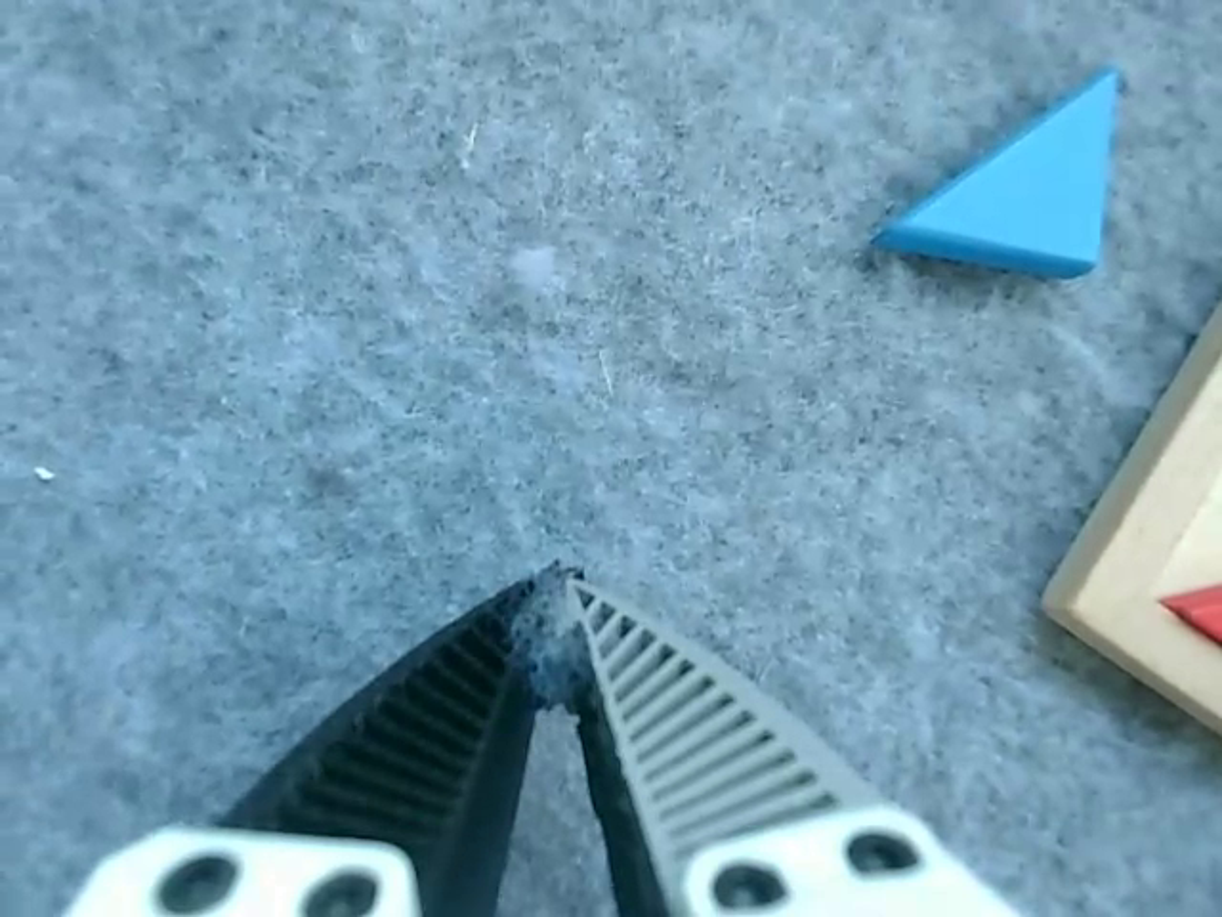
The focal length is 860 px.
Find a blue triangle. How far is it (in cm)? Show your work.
Position in the image: (1024, 211)
Endpoints: (993, 154), (1079, 273)
Span in the image = sqrt((1079 - 993)^2 + (273 - 154)^2) = 147 px
Physical span ≈ 2.3 cm
Distance = focal length * physical span / span in the image = 860 * 2.3 / 147 = 13.5 cm
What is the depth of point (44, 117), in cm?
13.1
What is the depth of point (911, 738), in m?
0.132
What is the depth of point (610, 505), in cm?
13.2
